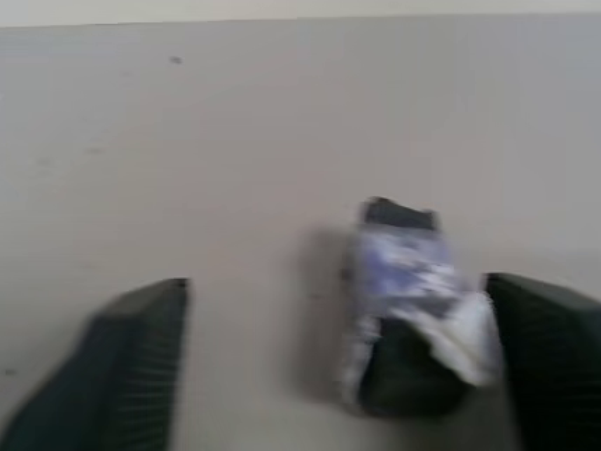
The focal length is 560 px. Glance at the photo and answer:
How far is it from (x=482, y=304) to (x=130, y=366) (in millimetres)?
56

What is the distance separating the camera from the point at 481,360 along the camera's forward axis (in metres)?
0.084

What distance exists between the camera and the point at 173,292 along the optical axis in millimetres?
91

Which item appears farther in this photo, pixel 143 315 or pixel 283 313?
pixel 283 313

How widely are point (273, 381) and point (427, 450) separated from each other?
0.097 ft

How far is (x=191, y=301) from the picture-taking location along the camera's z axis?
110 millimetres

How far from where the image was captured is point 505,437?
0.094 m

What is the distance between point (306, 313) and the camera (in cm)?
11.2

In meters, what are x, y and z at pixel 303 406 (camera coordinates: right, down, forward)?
(0.000, 0.032, 0.096)

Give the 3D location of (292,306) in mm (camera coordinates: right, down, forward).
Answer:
(-2, 17, 113)

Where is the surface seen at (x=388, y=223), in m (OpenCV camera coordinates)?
(0.016, 0.000, 0.103)

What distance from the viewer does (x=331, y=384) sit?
100 millimetres

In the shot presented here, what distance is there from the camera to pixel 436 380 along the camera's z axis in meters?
0.083

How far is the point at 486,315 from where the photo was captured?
0.090m

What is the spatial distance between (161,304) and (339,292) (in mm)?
44

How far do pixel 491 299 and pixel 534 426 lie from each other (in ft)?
0.079

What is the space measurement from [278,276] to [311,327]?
0.046 ft

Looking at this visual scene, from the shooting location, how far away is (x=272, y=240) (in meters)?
0.125
